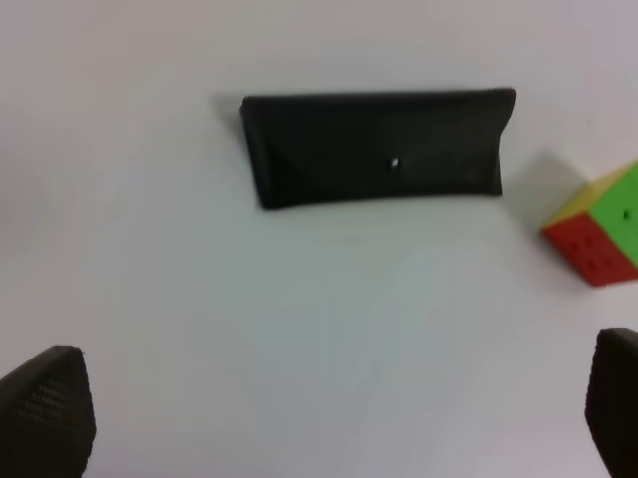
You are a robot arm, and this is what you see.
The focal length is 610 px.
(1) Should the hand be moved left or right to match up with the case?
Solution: right
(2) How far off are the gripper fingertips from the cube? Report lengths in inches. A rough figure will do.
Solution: 11 in
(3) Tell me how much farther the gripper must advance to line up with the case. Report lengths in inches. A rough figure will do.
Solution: 10 in
